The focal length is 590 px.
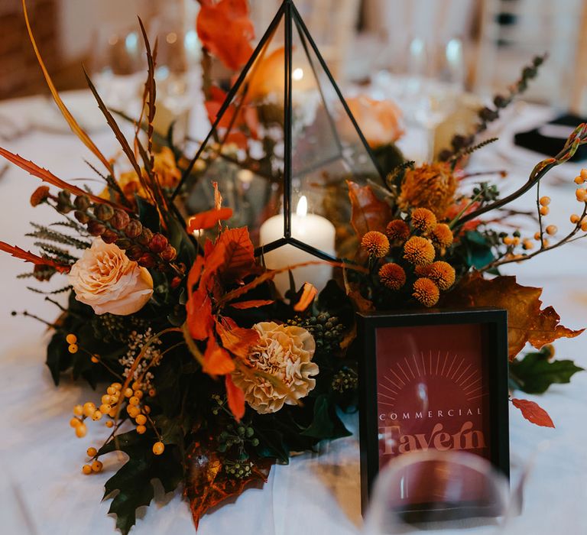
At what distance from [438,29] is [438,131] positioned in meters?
3.14

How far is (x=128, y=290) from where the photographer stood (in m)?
0.55

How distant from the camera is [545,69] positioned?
10.2 feet

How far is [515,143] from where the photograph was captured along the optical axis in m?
1.33

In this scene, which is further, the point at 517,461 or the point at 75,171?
the point at 75,171

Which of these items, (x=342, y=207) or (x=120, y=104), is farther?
(x=120, y=104)

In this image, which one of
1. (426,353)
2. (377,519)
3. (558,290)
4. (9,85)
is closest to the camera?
(377,519)

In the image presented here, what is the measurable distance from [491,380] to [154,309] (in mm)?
336

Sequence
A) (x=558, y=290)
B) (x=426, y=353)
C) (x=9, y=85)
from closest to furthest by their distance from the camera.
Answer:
(x=426, y=353)
(x=558, y=290)
(x=9, y=85)

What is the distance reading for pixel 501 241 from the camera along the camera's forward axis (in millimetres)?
724

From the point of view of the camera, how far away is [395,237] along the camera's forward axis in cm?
59

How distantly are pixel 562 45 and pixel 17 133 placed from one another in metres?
2.85

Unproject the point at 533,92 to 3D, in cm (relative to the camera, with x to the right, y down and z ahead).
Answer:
(119, -86, 290)

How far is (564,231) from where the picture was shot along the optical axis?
105 cm

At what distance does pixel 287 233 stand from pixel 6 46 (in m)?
2.95

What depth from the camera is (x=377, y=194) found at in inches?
28.5

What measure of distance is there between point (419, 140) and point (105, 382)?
3.41 ft

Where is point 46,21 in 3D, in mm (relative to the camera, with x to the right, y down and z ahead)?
(-1380, -1375, 3275)

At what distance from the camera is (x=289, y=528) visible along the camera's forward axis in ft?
1.65

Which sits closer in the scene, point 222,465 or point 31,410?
point 222,465

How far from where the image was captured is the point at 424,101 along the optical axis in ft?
4.58

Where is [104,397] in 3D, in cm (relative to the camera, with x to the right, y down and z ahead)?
(-18, 12, 55)

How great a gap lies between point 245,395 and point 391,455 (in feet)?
0.46
